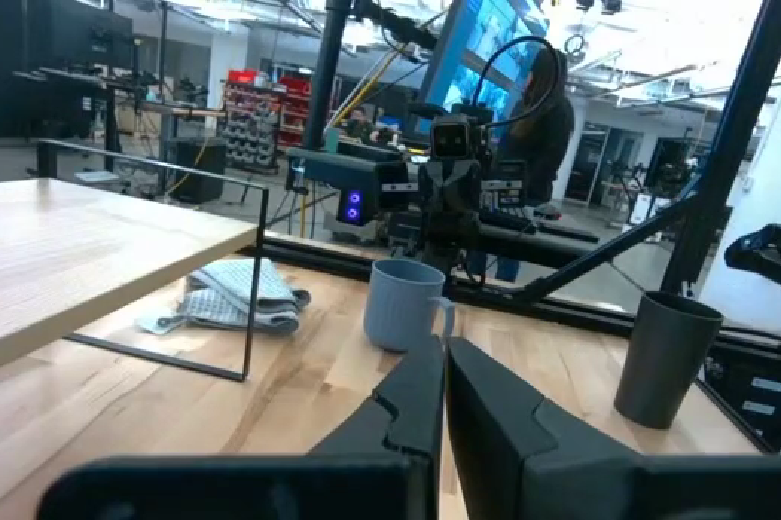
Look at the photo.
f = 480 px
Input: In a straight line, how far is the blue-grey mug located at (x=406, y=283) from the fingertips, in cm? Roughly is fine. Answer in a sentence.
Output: Measured at the fingertips, my distance to the blue-grey mug located at (x=406, y=283) is 42cm.
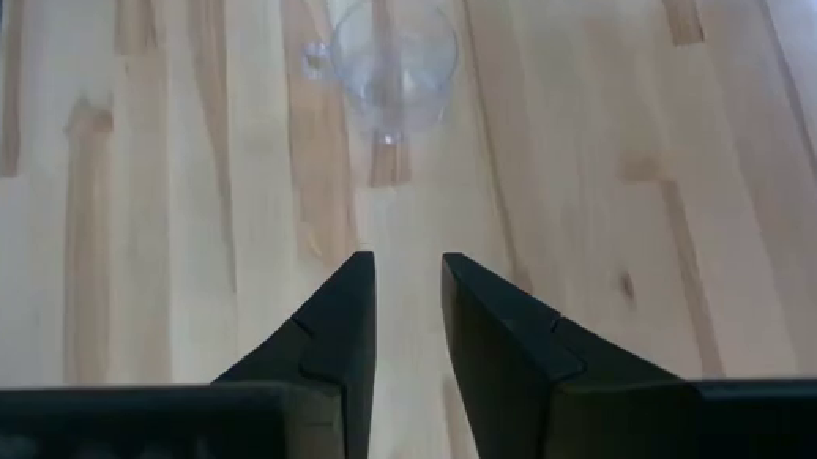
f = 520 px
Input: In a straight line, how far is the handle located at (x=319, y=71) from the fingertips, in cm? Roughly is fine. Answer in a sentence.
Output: Measured at the fingertips, my distance to the handle located at (x=319, y=71) is 29cm.
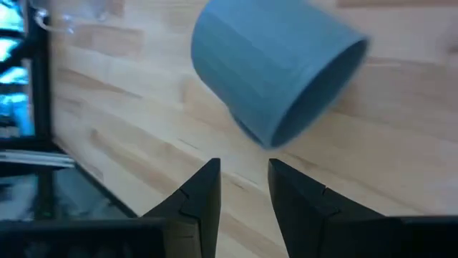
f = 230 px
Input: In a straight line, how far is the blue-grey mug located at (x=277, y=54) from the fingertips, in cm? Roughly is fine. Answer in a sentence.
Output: Measured at the fingertips, my distance to the blue-grey mug located at (x=277, y=54) is 6cm.
